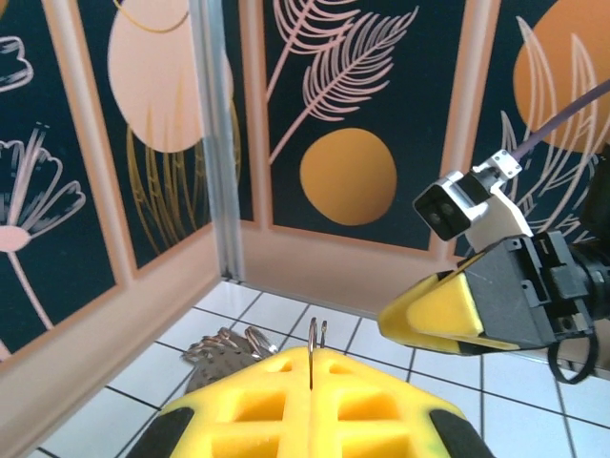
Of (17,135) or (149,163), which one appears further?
(149,163)

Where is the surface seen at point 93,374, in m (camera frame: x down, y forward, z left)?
(0.208, 0.543, 0.304)

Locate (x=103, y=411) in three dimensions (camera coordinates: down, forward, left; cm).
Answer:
(24.2, 50.1, 26.8)

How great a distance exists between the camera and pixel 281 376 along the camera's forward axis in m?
0.076

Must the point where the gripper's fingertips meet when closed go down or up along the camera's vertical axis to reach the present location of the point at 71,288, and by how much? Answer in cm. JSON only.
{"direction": "down", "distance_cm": 4.3}

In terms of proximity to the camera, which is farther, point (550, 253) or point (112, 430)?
point (112, 430)

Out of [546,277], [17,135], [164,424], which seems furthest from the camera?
[17,135]

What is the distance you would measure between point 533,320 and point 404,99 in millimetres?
455

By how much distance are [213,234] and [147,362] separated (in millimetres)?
295

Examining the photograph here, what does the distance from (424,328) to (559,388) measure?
1.540 ft

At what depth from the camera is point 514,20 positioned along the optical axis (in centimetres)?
49.0

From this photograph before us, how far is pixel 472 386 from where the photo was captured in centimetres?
53.7

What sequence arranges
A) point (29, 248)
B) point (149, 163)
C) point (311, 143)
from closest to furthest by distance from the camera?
1. point (29, 248)
2. point (149, 163)
3. point (311, 143)

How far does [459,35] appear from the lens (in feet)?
1.705

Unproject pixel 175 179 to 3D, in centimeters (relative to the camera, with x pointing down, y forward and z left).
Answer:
(-9.0, 65.9, 22.3)

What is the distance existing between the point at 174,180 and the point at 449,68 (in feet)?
1.554

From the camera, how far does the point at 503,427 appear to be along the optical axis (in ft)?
1.563

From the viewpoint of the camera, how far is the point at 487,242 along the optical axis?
0.279m

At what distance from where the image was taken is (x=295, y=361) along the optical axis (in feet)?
0.271

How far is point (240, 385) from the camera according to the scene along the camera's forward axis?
0.073 meters

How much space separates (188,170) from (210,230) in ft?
0.480

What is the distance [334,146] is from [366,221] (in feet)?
0.488

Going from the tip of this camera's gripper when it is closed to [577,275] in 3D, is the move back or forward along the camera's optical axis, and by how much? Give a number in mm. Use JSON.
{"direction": "forward", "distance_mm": 122}

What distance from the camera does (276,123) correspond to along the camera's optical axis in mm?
680

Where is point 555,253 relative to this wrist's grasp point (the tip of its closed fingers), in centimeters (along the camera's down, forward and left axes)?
(-2.1, 12.5, -14.6)

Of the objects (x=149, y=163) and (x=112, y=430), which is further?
(x=149, y=163)

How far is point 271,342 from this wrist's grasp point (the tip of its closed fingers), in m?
0.550
